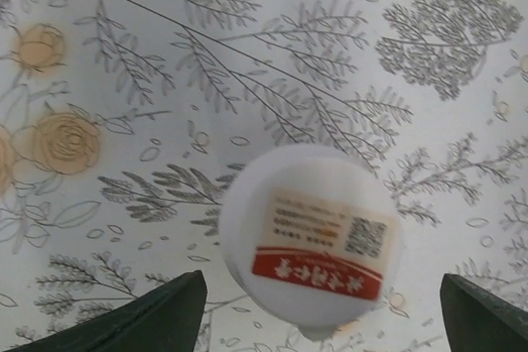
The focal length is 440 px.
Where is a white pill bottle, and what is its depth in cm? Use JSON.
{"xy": [308, 219], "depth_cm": 9.7}
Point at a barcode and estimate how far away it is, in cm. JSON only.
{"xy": [365, 240], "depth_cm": 10.0}
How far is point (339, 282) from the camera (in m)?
0.099
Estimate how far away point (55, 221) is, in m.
0.186
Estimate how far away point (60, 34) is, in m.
0.180
